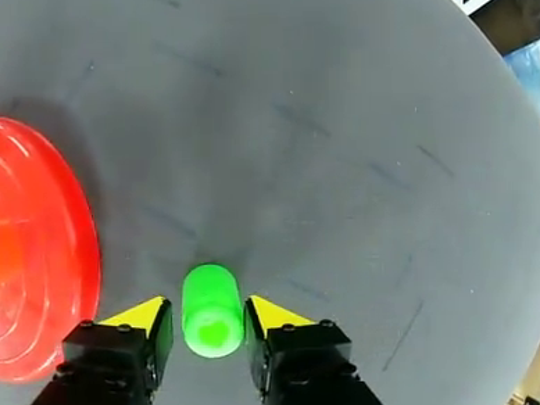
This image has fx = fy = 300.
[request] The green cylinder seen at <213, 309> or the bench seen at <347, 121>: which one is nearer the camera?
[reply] The green cylinder
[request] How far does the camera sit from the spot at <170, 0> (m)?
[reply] 0.142 meters
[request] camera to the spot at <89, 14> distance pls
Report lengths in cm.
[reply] 13.0 centimeters
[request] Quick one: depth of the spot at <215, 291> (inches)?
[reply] 4.4 inches
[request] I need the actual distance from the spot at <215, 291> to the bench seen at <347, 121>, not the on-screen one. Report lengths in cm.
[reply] 12.2 centimeters
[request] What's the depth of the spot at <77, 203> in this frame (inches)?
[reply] 4.9 inches
